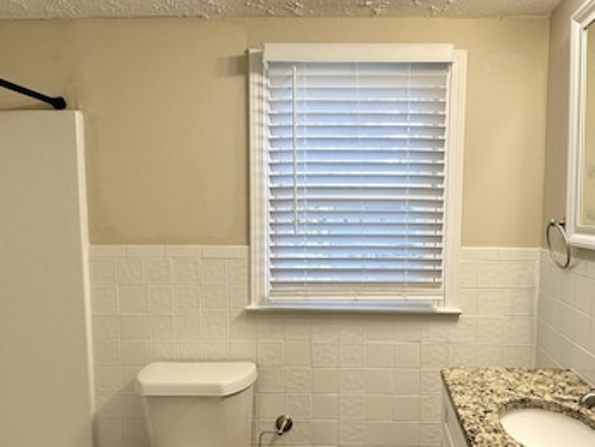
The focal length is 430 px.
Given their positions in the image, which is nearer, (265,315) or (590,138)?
(590,138)

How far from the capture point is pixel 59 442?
1.93 metres

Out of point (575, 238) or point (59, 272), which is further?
point (59, 272)

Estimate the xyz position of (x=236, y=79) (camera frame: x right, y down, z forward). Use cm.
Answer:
(-22, -57, 181)

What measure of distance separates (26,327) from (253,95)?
1.32 m

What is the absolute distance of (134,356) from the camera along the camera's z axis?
189cm

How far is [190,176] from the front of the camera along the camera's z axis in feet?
6.10

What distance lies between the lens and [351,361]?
1728mm

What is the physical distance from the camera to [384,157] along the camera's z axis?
66.6 inches

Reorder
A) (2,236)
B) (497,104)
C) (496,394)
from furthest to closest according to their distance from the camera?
(2,236)
(497,104)
(496,394)

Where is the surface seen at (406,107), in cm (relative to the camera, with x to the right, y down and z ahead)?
(45, -46, 167)

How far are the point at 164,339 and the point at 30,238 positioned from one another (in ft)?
2.19

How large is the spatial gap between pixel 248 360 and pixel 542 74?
1.66m

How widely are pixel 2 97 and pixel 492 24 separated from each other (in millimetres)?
1969

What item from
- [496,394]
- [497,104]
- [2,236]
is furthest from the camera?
[2,236]

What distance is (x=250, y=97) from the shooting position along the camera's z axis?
1788mm

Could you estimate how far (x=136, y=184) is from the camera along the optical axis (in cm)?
190

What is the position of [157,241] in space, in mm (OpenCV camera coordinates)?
(-550, 81, 1889)

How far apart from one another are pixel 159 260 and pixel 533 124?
5.33 feet

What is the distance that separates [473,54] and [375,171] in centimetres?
60

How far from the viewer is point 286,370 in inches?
69.8

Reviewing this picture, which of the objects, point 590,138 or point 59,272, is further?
point 59,272

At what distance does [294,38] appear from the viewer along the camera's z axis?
176 centimetres
